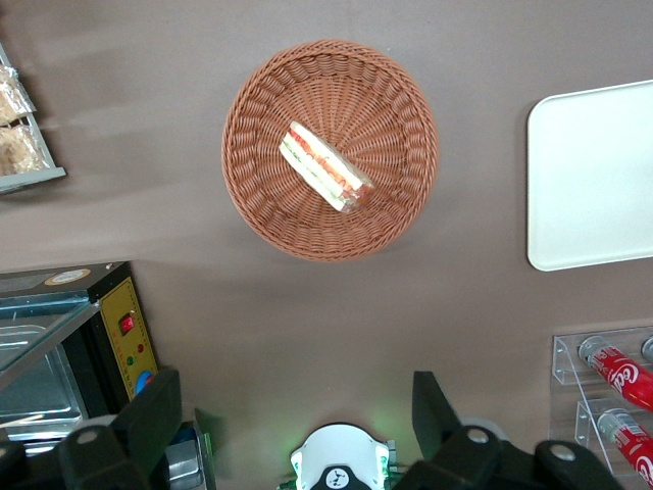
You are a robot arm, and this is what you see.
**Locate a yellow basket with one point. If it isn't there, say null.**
null

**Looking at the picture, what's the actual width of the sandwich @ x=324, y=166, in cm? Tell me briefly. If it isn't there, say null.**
The estimated width of the sandwich @ x=324, y=166 is 5.4 cm.

